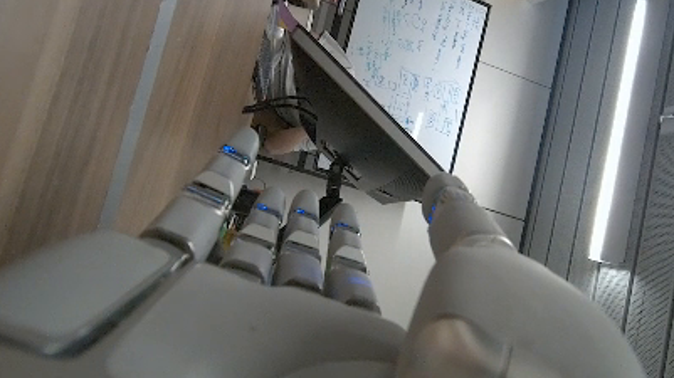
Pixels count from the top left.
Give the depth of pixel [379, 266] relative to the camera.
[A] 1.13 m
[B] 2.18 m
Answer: B
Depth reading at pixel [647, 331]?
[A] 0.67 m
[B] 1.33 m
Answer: B
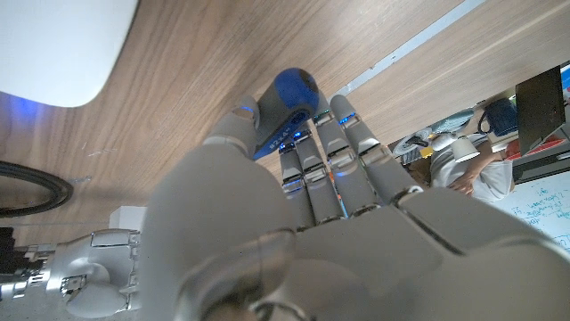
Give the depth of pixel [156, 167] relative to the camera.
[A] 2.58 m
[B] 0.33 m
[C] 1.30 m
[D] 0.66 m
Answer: B
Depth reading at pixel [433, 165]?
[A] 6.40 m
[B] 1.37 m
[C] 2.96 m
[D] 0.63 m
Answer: B
